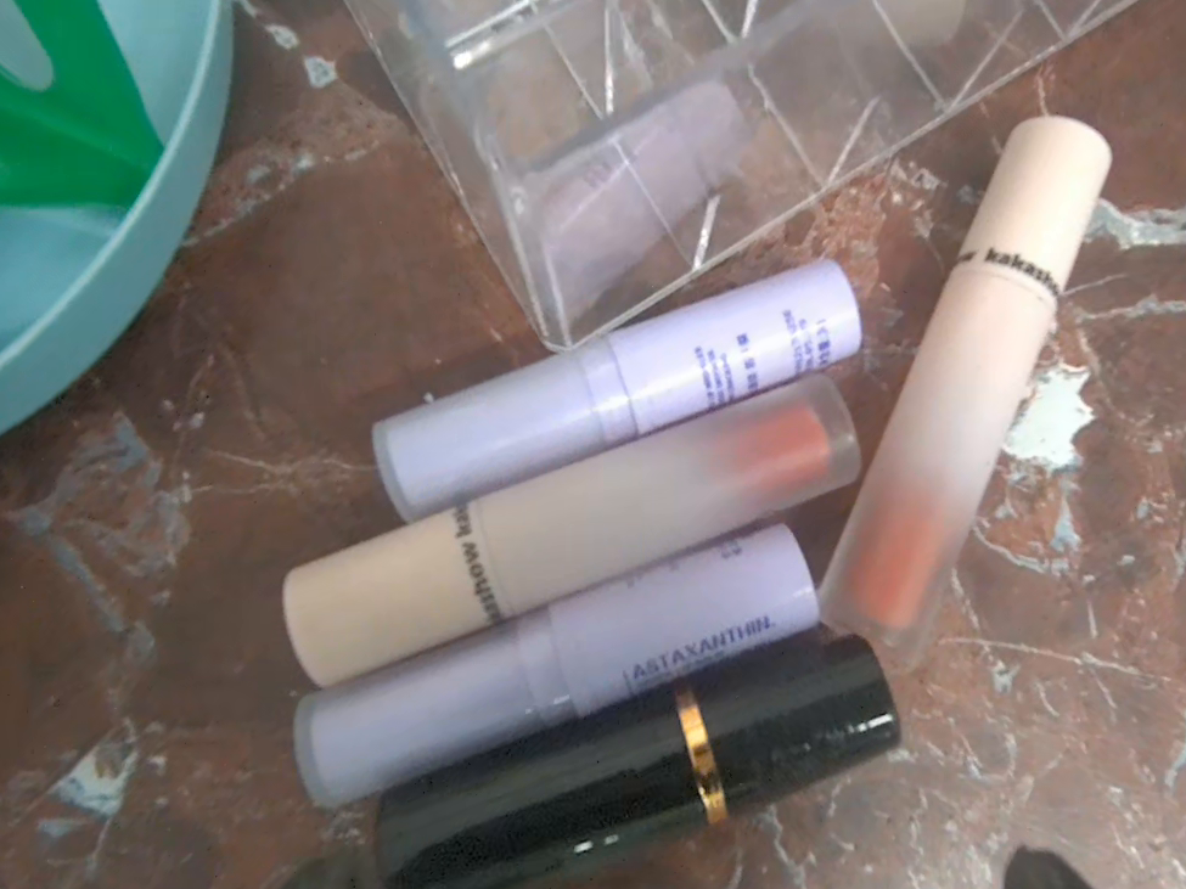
The length of the black lipstick is what, in millimetres? Number only.
79
